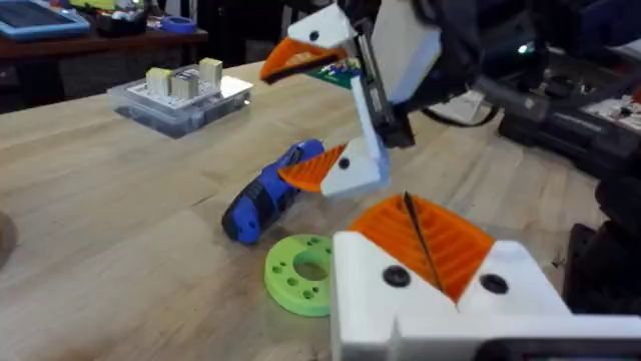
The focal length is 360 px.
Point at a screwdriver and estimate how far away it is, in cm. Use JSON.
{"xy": [266, 196], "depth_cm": 39.1}
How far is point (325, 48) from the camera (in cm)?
31.9
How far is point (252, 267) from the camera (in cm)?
35.7
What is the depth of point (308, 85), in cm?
78.7
